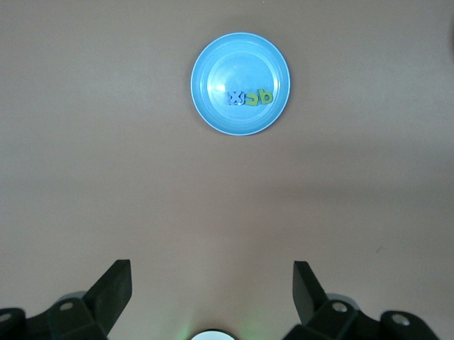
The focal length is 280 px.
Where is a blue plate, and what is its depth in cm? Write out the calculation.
Location: (240, 78)
Edges: (240, 32), (240, 134)
Size in pixels = 134 - 32 = 102 px
Real size: about 19.8 cm
Distance = focal length * real size / size in pixels = 280 * 19.8 / 102 = 54.4 cm
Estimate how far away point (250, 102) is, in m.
0.57
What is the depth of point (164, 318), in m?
0.71
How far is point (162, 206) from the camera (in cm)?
64.0
